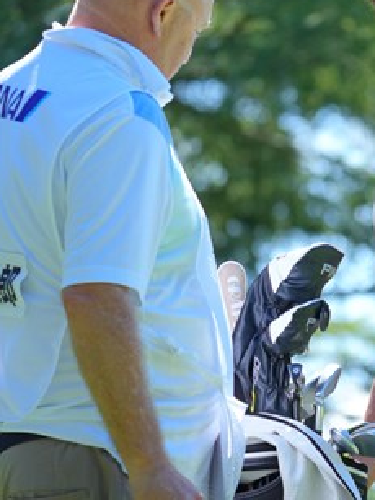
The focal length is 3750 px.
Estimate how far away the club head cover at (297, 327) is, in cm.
745.3
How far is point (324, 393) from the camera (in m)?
7.582
